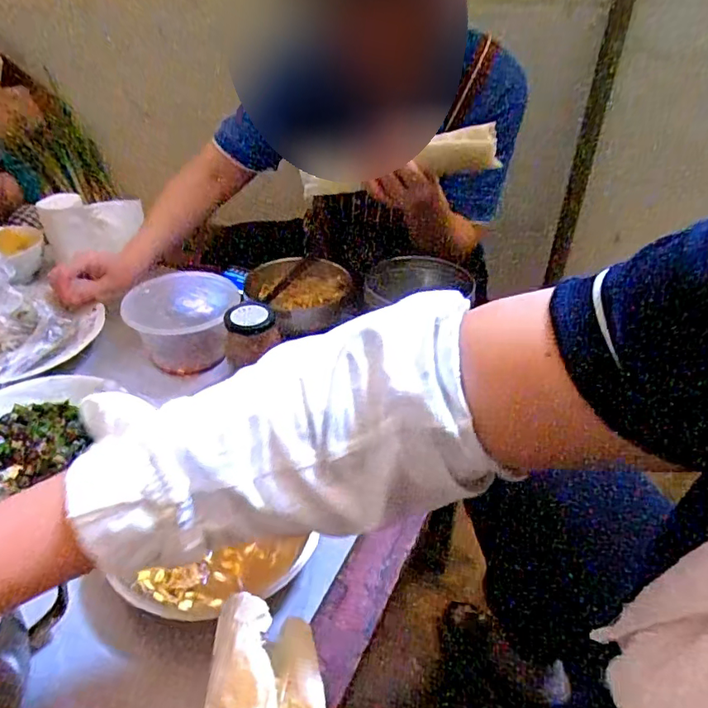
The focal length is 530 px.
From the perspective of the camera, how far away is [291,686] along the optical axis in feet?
0.81

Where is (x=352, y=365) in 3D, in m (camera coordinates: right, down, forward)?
(-0.001, 0.006, 0.267)

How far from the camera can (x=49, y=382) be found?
605 mm

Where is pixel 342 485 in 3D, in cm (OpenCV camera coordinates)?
(-0.6, 6.5, 26.3)

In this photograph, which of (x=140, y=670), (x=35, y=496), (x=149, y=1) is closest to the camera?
(x=35, y=496)

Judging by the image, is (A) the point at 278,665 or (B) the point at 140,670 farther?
(B) the point at 140,670

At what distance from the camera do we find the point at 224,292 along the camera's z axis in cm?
70.7

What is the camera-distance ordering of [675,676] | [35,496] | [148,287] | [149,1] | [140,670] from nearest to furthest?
1. [675,676]
2. [35,496]
3. [140,670]
4. [148,287]
5. [149,1]

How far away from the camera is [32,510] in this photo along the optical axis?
249 millimetres

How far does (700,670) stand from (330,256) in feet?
3.29

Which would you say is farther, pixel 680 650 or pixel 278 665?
pixel 278 665

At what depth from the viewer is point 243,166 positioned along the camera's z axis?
0.93 meters

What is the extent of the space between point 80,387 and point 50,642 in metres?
0.29

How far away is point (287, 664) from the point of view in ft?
0.85

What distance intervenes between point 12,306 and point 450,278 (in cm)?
58.0

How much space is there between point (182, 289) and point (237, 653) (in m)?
0.55

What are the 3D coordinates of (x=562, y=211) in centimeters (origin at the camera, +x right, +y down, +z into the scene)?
(35.2, -24.1, 93.5)

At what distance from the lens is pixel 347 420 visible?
0.859 feet

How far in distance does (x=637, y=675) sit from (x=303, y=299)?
57.1 cm

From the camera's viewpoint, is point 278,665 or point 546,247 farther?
point 546,247

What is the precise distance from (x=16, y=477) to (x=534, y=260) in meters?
0.90

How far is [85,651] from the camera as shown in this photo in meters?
0.39

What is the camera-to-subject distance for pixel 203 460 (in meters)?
0.24
